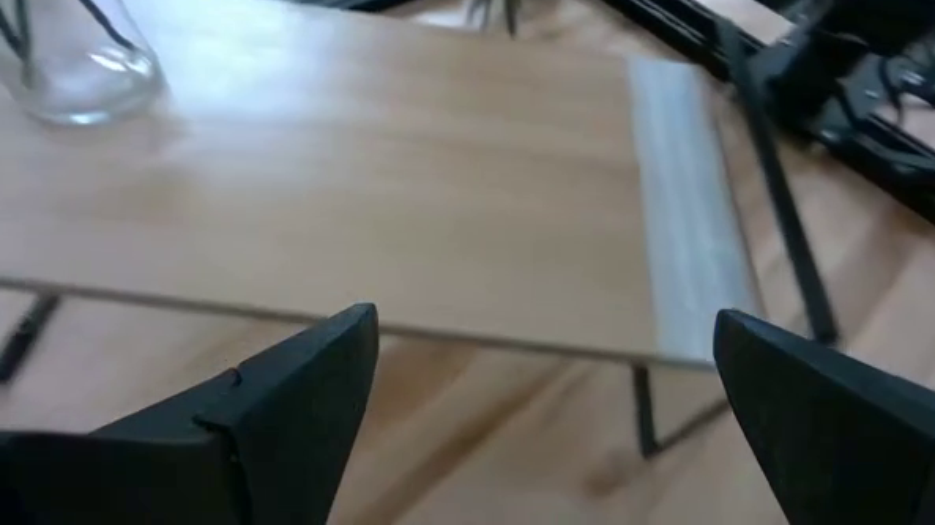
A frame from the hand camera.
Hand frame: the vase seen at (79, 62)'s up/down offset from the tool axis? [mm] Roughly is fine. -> 55 up
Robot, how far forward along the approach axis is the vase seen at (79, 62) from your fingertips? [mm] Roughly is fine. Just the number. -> 168
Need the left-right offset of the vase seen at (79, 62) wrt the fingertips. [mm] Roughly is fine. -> 222 to the left
